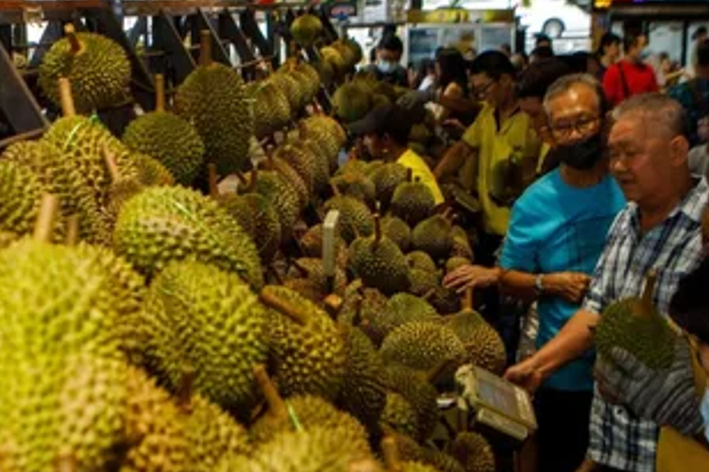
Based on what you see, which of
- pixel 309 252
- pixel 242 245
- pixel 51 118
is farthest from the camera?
pixel 309 252

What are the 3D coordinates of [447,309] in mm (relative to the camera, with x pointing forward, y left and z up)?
(5657, -504, -413)

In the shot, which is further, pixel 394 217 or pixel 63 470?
pixel 394 217

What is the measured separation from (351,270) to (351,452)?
10.5 feet

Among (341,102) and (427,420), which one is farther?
(341,102)

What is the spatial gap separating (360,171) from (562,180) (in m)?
1.67

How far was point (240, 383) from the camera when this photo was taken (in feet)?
6.57

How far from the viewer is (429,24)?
70.5ft

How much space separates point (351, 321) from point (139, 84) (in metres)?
1.33

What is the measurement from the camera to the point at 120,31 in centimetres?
382

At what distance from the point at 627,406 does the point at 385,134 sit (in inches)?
170

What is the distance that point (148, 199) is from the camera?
232cm

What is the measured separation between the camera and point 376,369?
3.25 m

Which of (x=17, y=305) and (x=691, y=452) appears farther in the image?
(x=691, y=452)

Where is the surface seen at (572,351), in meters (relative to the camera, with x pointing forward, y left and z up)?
(4.34, -0.90, -0.49)

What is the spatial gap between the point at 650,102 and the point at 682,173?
0.30m

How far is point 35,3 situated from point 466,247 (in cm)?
368

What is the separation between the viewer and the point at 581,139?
485 cm

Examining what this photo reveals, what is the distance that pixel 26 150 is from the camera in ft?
7.71

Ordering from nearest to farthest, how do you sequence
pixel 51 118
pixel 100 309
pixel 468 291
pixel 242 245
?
pixel 100 309
pixel 242 245
pixel 51 118
pixel 468 291

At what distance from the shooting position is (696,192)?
413 cm

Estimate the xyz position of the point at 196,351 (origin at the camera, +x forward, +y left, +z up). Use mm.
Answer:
(1950, 311, -227)

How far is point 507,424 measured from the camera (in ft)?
10.6
